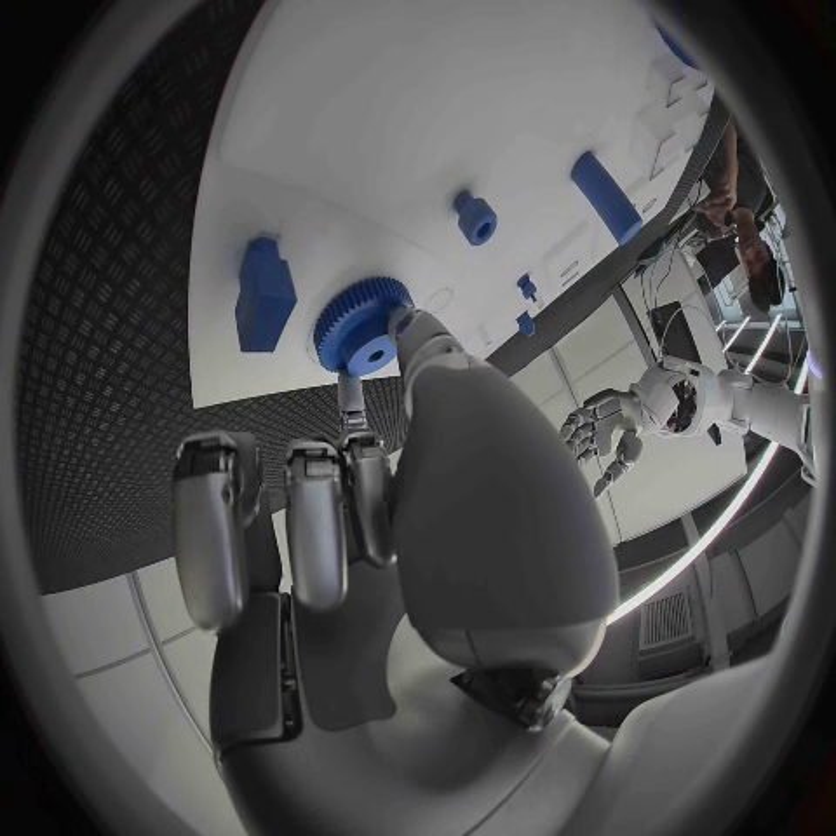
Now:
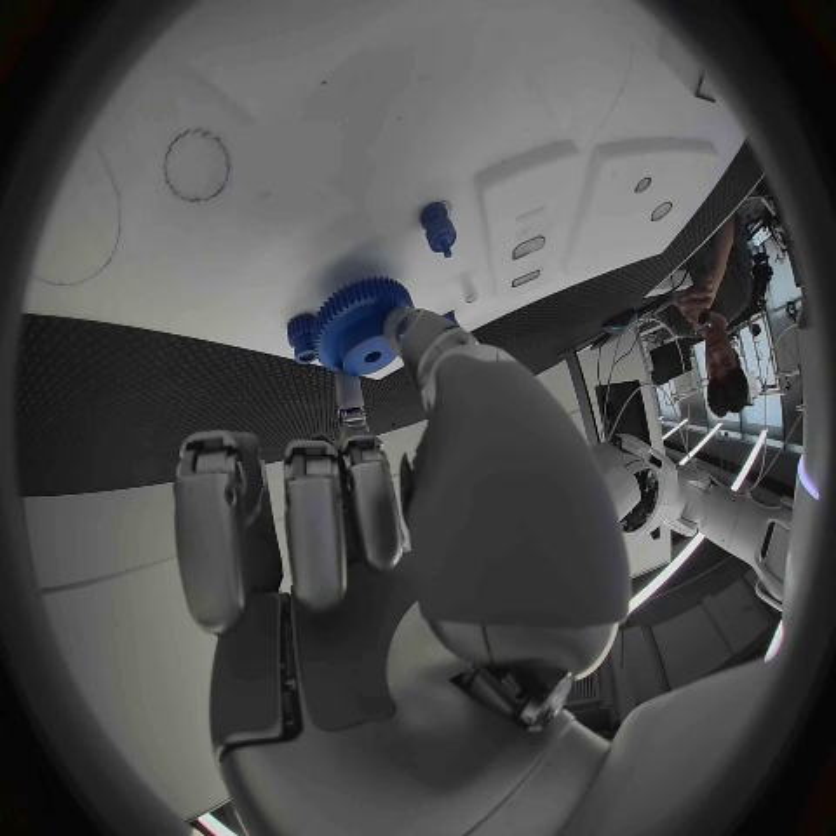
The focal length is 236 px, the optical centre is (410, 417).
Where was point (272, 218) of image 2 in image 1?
[457, 305]
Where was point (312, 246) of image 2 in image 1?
[468, 309]
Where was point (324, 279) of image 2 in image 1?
[468, 321]
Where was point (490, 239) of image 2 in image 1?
[548, 271]
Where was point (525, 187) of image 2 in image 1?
[564, 245]
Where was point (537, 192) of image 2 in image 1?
[570, 243]
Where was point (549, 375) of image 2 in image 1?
[599, 314]
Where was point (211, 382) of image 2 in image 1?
[378, 398]
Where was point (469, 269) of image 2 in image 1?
[537, 286]
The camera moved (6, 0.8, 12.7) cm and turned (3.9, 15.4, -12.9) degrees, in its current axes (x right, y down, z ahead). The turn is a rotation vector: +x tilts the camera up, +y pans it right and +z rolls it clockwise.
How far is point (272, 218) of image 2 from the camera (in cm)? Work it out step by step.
In image 1: (457, 305)
Lens distortion: too large to triangulate
Estimated depth ≈ 7.6 cm
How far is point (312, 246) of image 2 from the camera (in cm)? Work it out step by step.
In image 1: (468, 309)
Lens distortion: too large to triangulate
Estimated depth ≈ 9.9 cm
